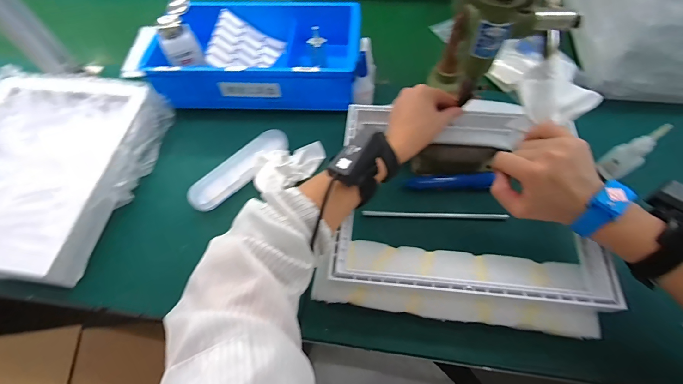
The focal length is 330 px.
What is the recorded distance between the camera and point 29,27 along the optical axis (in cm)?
55.4

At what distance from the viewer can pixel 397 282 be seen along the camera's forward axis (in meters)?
0.38

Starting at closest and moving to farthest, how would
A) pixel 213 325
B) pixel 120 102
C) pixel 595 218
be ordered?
pixel 213 325, pixel 595 218, pixel 120 102

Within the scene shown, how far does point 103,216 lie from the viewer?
1.601 feet

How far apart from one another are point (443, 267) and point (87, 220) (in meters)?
0.49

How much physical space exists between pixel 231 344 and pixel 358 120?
366 mm

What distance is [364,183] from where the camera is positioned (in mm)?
389

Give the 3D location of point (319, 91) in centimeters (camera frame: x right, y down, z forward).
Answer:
(-3.7, -16.9, 54.7)

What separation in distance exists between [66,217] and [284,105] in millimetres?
358

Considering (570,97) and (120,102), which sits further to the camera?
(120,102)

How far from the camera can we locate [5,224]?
0.45 meters

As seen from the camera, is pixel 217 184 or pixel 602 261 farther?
pixel 217 184

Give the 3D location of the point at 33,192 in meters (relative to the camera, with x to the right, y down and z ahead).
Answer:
(-0.446, 0.000, 0.474)

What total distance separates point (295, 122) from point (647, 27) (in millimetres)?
528

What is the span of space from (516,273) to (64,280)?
1.951ft

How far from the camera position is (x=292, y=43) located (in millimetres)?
619

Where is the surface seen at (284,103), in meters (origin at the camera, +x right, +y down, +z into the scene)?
(-0.099, -0.155, 0.571)

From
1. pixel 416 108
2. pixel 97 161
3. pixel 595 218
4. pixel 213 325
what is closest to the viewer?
pixel 213 325

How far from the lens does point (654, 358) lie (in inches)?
13.44

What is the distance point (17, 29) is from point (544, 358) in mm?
924

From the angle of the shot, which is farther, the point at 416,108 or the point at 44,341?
the point at 44,341

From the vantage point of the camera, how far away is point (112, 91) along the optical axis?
550 millimetres

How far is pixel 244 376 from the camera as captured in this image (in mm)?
228
